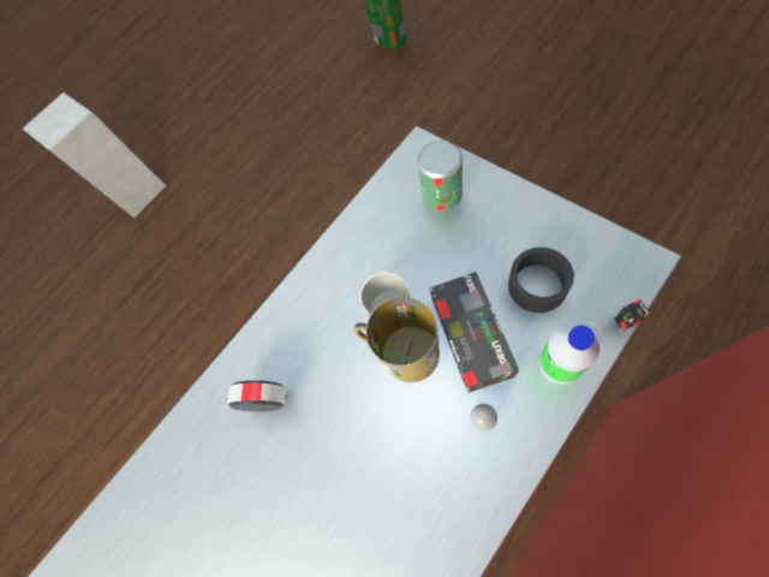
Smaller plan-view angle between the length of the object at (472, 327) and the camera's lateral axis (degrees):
73
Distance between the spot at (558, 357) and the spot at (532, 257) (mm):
199
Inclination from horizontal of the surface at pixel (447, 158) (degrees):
0
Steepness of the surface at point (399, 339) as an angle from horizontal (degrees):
1
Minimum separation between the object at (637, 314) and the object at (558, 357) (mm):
78
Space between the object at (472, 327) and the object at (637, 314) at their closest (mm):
177
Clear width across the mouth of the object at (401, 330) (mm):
97
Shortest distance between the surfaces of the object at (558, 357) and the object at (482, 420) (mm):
95
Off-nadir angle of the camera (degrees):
25
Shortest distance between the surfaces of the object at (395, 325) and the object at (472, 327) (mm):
15
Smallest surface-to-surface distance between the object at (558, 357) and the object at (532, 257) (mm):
53
